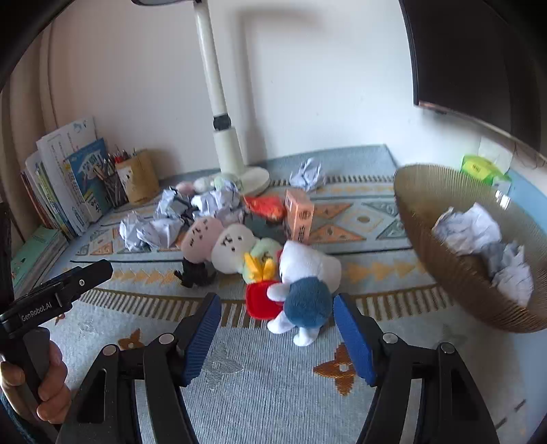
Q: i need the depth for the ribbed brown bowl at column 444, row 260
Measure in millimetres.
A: ~108 mm
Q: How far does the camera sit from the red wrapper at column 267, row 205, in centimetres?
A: ~24.0 cm
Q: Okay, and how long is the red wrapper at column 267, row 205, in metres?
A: ~0.047 m
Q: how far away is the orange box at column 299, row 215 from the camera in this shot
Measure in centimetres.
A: ~21.5 cm
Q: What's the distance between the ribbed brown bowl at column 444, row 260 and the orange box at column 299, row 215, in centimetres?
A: ~14.4 cm
